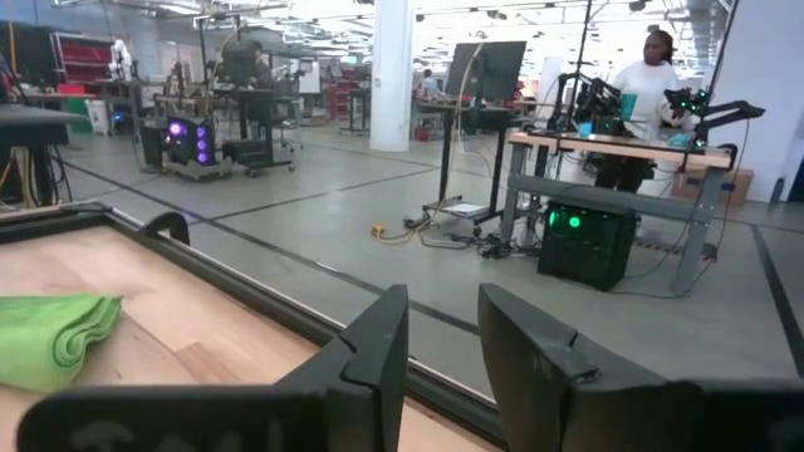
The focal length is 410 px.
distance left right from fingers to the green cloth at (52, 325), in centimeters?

Looks like 31.5 cm to the left.

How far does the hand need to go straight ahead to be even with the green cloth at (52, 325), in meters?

Approximately 0.201 m.

